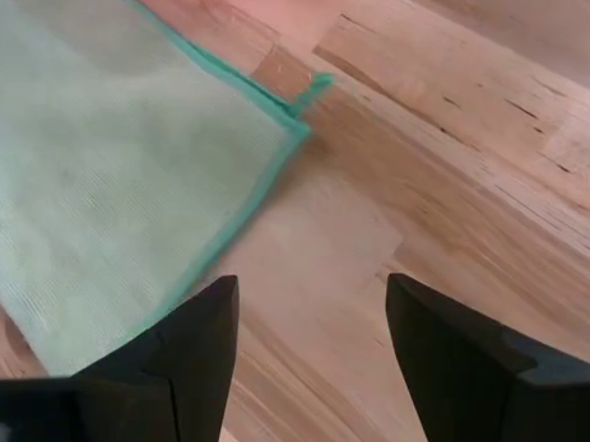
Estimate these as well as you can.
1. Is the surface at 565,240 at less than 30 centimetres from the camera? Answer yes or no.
Yes.
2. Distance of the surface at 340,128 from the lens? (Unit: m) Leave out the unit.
0.206
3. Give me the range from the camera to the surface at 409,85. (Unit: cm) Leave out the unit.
19.9
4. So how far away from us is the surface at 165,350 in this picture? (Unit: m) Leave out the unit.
0.065
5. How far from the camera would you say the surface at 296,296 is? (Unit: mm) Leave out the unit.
201
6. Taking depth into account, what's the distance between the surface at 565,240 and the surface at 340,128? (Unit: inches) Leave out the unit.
4.3
